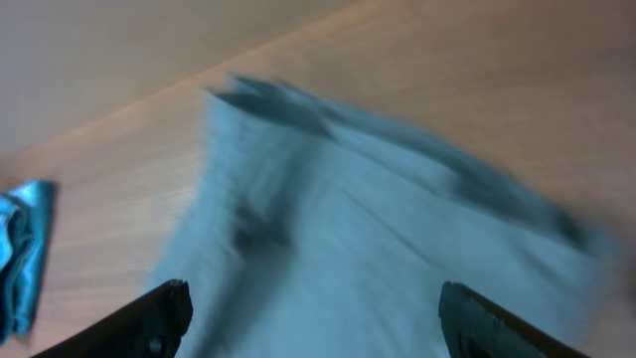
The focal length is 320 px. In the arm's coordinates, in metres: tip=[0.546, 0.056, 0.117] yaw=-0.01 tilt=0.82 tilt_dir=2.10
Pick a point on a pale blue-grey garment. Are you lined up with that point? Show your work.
Pale blue-grey garment: at (348, 213)
Going straight down, the gripper lands at: (412, 277)
Offset right in the picture: about -0.043 m
Offset up in the picture: about 0.044 m
Picture right, in the arm's axes = (cos(yaw), sin(yaw)) = (cos(-0.01), sin(-0.01)) = (1.000, -0.010)
Picture up, in the arm's axes = (-sin(yaw), cos(yaw)) = (0.010, 1.000)
Move = offset right * picture right + offset up * picture up = -0.043 * (1.000, -0.010) + 0.044 * (0.010, 1.000) = (-0.043, 0.044) m
New position = tip + move = (0.546, 0.056) + (-0.043, 0.044) = (0.503, 0.100) m
Distance to move = sqrt((-0.043)^2 + 0.044^2) = 0.062 m
Lined up (within 0.02 m)? 0.062 >= 0.02, so no
